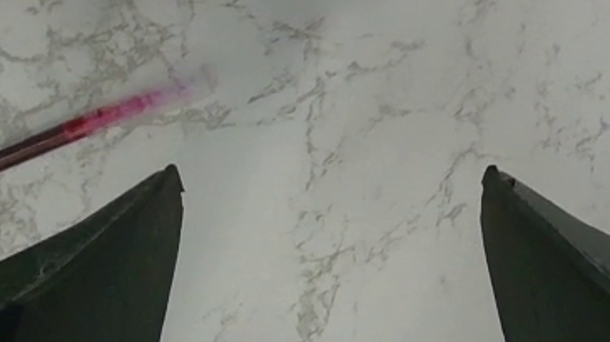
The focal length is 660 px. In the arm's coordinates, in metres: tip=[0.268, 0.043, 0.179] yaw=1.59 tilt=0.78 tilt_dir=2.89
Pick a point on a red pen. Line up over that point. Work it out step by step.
Red pen: at (176, 94)
Where the gripper would land: (242, 98)
Error right in the image ≈ -0.031 m
Error up in the image ≈ 0.004 m
Image right, in the arm's axes = (cos(yaw), sin(yaw)) = (cos(1.59), sin(1.59)) = (-0.019, 1.000)
Image up, in the arm's axes = (-sin(yaw), cos(yaw)) = (-1.000, -0.019)
Move = error right * image right + error up * image up = -0.031 * (-0.019, 1.000) + 0.004 * (-1.000, -0.019) = (-0.003, -0.031) m
Target = tip + move = (0.268, 0.043) + (-0.003, -0.031) = (0.265, 0.012) m
Distance to move = sqrt((-0.003)^2 + (-0.031)^2) = 0.031 m
Lined up already (within 0.02 m)? 0.031 >= 0.02, so no
